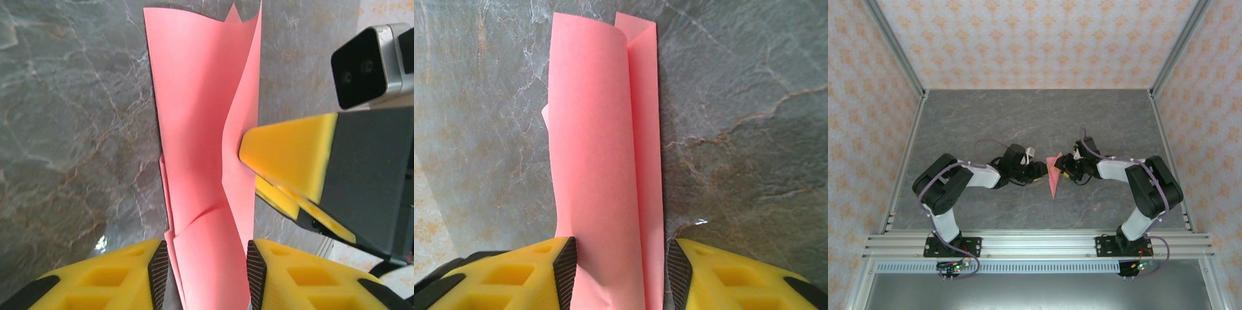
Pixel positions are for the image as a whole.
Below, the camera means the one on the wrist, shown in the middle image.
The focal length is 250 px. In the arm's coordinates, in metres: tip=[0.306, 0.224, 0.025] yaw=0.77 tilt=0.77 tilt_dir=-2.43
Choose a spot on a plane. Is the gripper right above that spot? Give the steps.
Plane: pixel (601, 162)
Where the gripper would land: (624, 248)
Error right in the picture ≈ -0.006 m
Error up in the picture ≈ 0.034 m
Picture right, in the arm's axes = (cos(yaw), sin(yaw)) = (cos(0.77), sin(0.77)) = (0.718, 0.696)
Picture up, in the arm's axes = (-sin(yaw), cos(yaw)) = (-0.696, 0.718)
Move = error right × picture right + error up × picture up = -0.006 × (0.718, 0.696) + 0.034 × (-0.696, 0.718) = (-0.028, 0.020) m
New position = tip + move = (0.306, 0.224) + (-0.028, 0.020) = (0.278, 0.244) m
Length of the move = √((-0.028)² + 0.020²) = 0.034 m
Lined up (within 0.02 m)? 0.034 ≥ 0.02, so no
